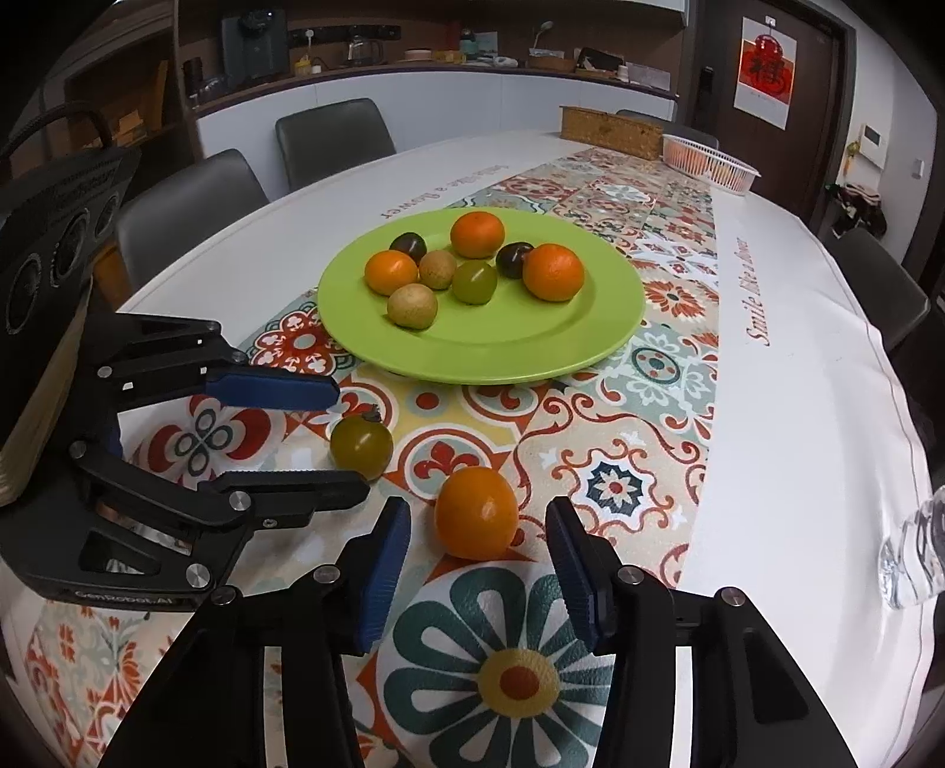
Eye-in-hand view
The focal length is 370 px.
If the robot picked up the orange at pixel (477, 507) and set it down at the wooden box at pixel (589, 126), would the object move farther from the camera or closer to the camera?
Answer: Farther
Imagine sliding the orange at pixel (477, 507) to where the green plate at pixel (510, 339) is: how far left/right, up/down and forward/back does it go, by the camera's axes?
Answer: Right by 0.018 m, up by 0.071 m, forward by 0.082 m
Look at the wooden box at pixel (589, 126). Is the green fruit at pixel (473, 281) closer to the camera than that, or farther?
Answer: Closer
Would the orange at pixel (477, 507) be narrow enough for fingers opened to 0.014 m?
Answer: No
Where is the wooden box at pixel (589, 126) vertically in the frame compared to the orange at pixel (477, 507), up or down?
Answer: Up
